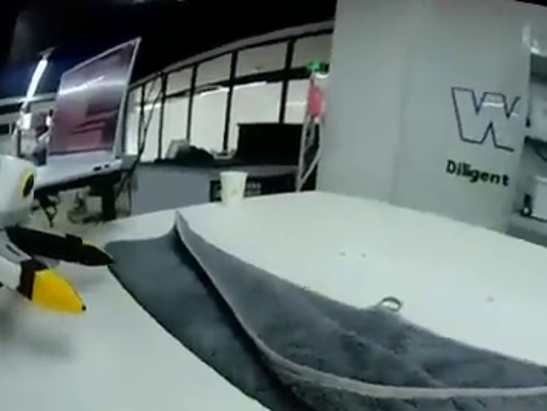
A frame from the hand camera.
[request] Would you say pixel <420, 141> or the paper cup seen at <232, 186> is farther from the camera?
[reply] Pixel <420, 141>
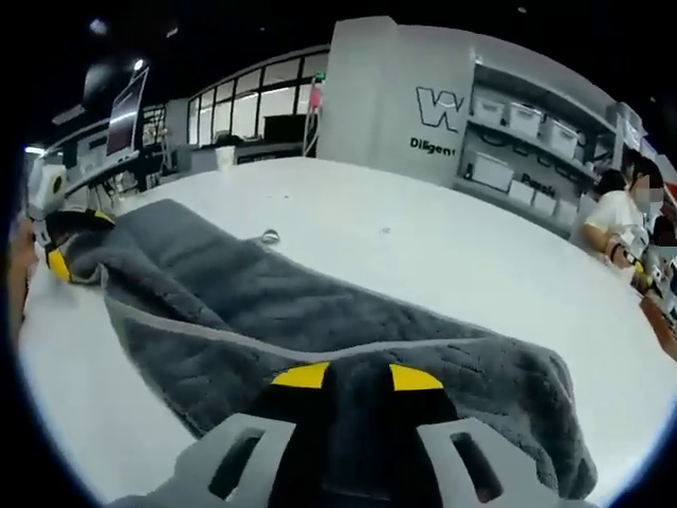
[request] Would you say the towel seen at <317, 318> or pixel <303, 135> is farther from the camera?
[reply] Pixel <303, 135>
